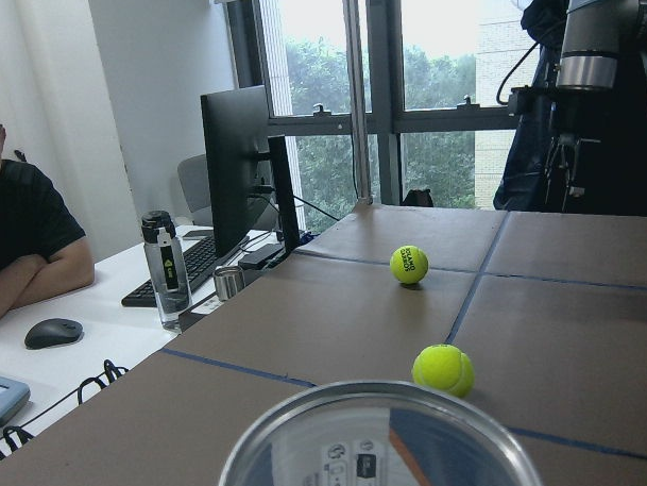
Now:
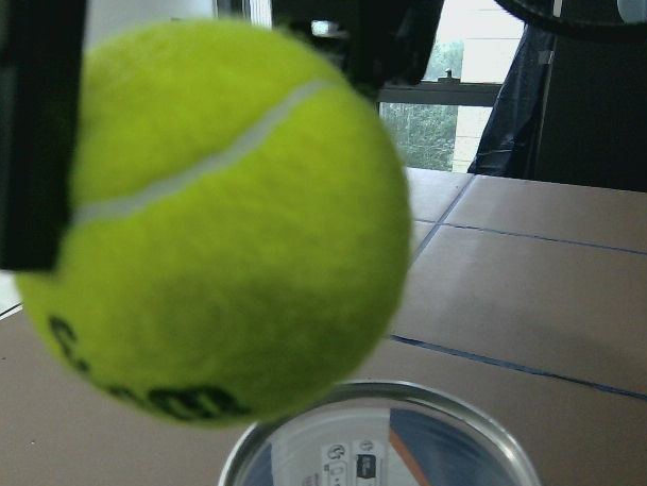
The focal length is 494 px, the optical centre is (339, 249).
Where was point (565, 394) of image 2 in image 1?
[645, 478]
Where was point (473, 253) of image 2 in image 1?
[521, 307]
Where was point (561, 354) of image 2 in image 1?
[633, 428]
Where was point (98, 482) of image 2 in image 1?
out of view
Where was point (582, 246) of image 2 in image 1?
[634, 290]
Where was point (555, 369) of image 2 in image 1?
[629, 448]
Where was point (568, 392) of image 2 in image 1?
out of view
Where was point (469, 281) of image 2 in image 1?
[521, 342]
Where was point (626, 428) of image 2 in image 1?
out of view
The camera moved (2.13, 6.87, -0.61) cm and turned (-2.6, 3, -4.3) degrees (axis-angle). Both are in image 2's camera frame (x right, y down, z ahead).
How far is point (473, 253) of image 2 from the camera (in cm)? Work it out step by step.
Same point in image 1: (521, 307)
Lens distortion: small
Without the rotation = (521, 307) rotated by (2.6, -3, 4.3) degrees = (487, 296)
Parallax in y = 296 - 253 = 43 px
Pixels from centre = 296 - 249 = 47 px
Depth = (focal length * move down - pixels from centre * move ahead) / parallax = (494 * 6.87 - 47 * (-0.61)) / 43 = (3393.78 - (-28.67)) / 43 = 3422.45 / 43 = 79.6 cm
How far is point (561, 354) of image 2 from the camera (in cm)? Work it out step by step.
Same point in image 1: (633, 428)
Lens distortion: small
Without the rotation = (633, 428) rotated by (2.6, -3, 4.3) degrees = (582, 418)
Parallax in y = 418 - 354 = 64 px
Pixels from centre = 418 - 249 = 169 px
Depth = (focal length * move down - pixels from centre * move ahead) / parallax = (494 * 6.87 - 169 * (-0.61)) / 64 = (3393.78 - (-103.09)) / 64 = 3496.87 / 64 = 54.6 cm
